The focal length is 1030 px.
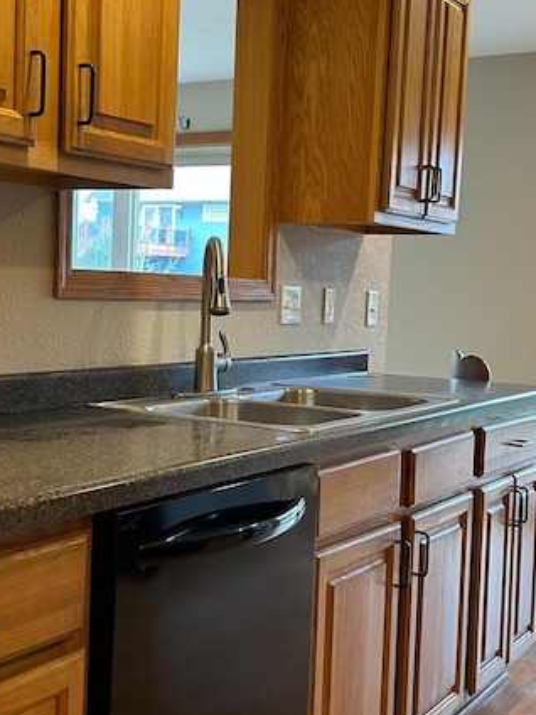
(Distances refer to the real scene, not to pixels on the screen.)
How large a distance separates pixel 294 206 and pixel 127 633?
179cm

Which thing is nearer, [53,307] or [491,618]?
[53,307]

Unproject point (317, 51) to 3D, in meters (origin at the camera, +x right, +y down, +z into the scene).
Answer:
(0.14, -0.87, 2.96)

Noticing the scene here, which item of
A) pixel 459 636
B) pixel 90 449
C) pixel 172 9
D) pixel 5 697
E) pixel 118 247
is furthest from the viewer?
pixel 118 247

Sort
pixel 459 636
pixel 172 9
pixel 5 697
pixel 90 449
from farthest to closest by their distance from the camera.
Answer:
1. pixel 459 636
2. pixel 172 9
3. pixel 90 449
4. pixel 5 697

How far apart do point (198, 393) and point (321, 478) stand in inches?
24.3

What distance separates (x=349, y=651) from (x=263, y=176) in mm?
1413

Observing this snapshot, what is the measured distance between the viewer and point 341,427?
2046 millimetres

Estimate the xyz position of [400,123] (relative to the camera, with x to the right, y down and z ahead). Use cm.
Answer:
(37, -66, 293)

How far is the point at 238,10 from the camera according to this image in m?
3.06

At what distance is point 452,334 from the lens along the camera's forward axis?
19.4 feet

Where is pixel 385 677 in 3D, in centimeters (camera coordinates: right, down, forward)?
(26, 71, 234)

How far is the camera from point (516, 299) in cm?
572

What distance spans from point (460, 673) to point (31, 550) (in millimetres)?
1773

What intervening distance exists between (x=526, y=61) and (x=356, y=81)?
307 centimetres

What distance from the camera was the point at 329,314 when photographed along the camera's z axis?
338 cm

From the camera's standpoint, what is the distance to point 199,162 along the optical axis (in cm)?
624

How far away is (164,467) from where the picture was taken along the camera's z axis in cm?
153

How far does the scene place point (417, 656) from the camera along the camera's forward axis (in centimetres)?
248

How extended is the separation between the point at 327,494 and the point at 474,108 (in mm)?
4202

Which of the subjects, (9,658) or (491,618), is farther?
(491,618)

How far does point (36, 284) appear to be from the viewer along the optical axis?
7.09ft

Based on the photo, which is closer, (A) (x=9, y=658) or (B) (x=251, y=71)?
(A) (x=9, y=658)
